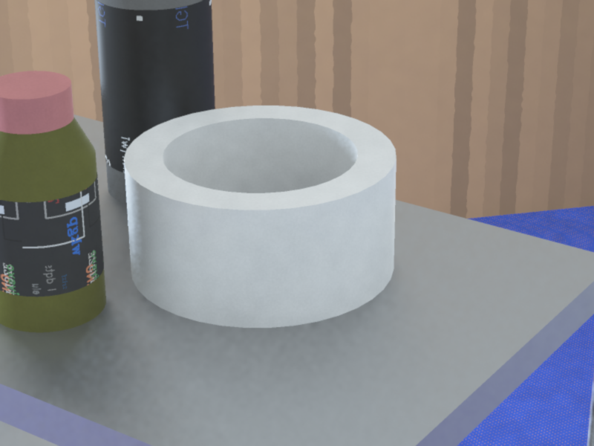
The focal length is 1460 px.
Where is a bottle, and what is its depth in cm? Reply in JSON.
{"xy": [47, 208], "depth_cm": 51.9}
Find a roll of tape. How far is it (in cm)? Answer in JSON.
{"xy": [260, 235], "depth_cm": 52.5}
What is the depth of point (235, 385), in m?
0.505
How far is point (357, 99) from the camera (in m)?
4.003
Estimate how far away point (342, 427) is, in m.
0.481
